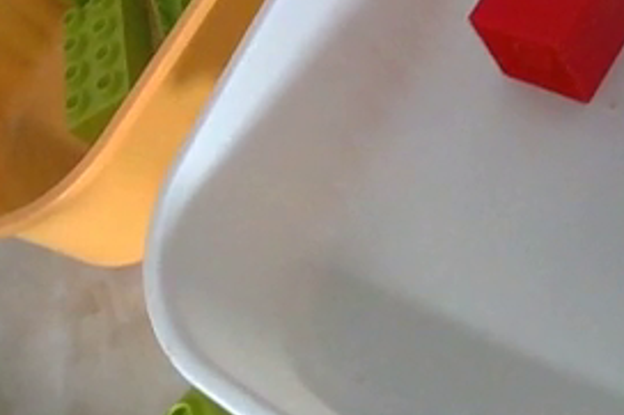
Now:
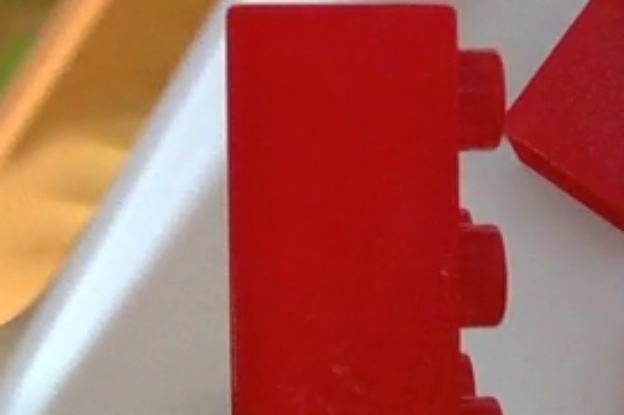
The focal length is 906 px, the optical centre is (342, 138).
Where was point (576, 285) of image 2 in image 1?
[546, 139]
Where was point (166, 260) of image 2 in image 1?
[267, 119]
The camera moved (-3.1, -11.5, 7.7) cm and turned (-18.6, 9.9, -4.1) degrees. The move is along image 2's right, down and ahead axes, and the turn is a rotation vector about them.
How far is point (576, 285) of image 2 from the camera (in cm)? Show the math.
Match in image 1: (546, 139)
Lens distortion: small
Corrected for the turn = (546, 139) rotated by (18.6, -9.9, 4.1) degrees = (401, -153)
Shift in y = -153 - 285 = -438 px
Pixels from centre = -153 - 138 = -291 px
Depth = (focal length * move down - pixels from centre * move ahead) / shift = (906 * (-11.5) - (-291) * 7.7) / (-438) = (-10419 - (-2240.7)) / (-438) = -8178.3 / (-438) = 18.7 cm
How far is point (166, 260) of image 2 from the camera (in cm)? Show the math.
Match in image 1: (267, 119)
Lens distortion: small
Corrected for the turn = (267, 119) rotated by (18.6, -9.9, 4.1) degrees = (107, -206)
Shift in y = -206 - 260 = -466 px
Pixels from centre = -206 - 138 = -344 px
Depth = (focal length * move down - pixels from centre * move ahead) / shift = (906 * (-11.5) - (-344) * 7.7) / (-466) = (-10419 - (-2648.8)) / (-466) = -7770.2 / (-466) = 16.7 cm
